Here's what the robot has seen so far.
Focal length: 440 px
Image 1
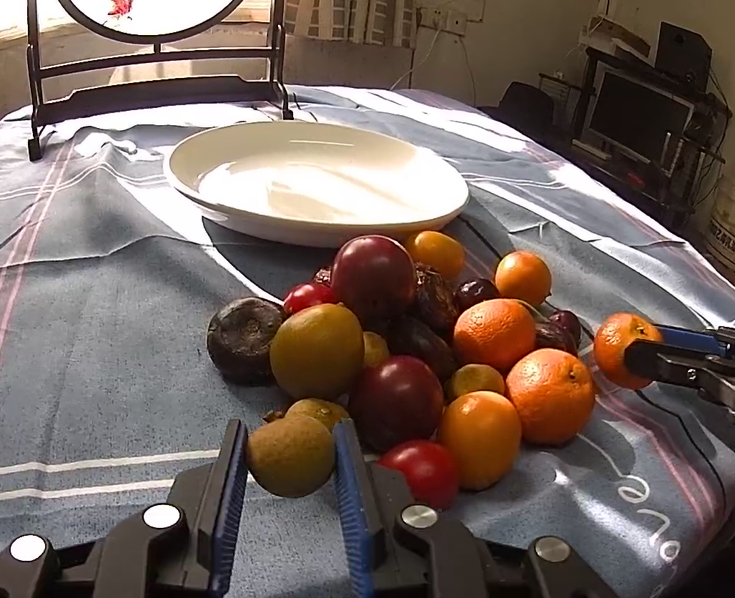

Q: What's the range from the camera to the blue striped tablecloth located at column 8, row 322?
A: approx. 18.9cm
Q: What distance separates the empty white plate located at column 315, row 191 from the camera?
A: approx. 37.4cm
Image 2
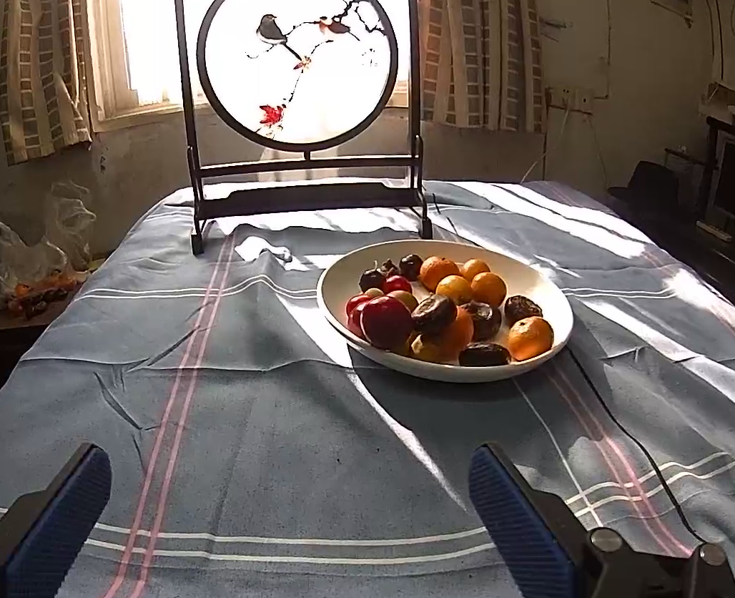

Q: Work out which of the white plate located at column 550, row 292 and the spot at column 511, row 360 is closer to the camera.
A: the spot at column 511, row 360
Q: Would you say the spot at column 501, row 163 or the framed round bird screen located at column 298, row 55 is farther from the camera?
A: the spot at column 501, row 163
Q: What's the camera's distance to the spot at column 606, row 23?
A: approx. 120.2cm
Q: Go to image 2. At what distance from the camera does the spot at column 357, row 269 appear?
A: approx. 49.3cm
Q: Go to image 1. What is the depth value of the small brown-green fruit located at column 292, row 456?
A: approx. 10.5cm
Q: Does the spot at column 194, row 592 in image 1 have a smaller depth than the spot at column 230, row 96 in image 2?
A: yes
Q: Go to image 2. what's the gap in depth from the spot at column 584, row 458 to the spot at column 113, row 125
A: approx. 88.3cm
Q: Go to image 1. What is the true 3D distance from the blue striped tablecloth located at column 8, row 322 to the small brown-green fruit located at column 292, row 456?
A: approx. 20.5cm
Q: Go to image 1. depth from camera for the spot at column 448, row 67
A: approx. 140.5cm
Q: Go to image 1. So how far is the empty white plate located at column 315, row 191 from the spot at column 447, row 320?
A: approx. 19.9cm
